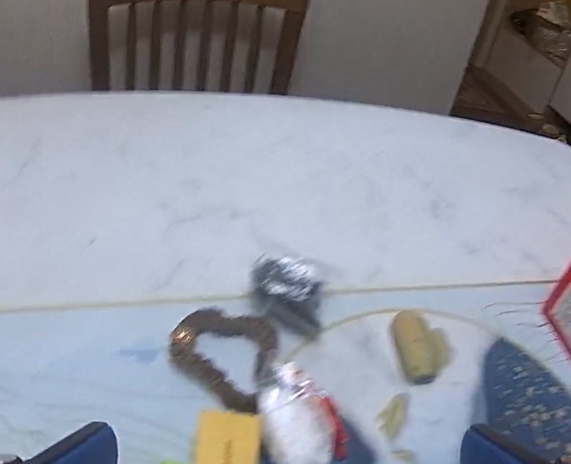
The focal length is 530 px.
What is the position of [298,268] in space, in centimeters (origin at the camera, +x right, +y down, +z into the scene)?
(0.8, 2.4, 34.9)

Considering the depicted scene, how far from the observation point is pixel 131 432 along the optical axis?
0.873 ft

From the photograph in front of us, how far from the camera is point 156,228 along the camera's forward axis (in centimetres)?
39.8

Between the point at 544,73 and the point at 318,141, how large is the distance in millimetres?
2569

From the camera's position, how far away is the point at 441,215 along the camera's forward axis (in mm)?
479

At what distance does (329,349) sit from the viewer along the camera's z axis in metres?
0.34

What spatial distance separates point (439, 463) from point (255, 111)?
0.41m

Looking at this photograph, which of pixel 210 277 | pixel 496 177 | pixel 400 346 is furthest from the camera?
pixel 496 177

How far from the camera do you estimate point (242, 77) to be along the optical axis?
3.845 ft

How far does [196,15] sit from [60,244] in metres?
0.85

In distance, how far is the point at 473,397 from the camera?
32.3cm

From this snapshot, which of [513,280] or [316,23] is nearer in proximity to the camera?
[513,280]

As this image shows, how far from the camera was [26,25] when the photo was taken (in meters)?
1.03

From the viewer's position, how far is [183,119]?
1.732 feet

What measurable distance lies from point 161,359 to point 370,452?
13.6 centimetres

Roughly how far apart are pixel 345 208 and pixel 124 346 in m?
0.23

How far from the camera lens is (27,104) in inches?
20.37

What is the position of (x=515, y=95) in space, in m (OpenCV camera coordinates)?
(1.308, -0.820, 2.800)

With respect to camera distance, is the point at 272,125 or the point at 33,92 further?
the point at 33,92

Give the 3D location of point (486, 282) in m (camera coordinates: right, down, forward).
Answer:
(0.166, 0.038, 0.416)

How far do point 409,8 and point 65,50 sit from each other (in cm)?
83.6

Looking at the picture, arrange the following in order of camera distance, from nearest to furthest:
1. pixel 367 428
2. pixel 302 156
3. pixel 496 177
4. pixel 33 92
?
1. pixel 367 428
2. pixel 302 156
3. pixel 496 177
4. pixel 33 92
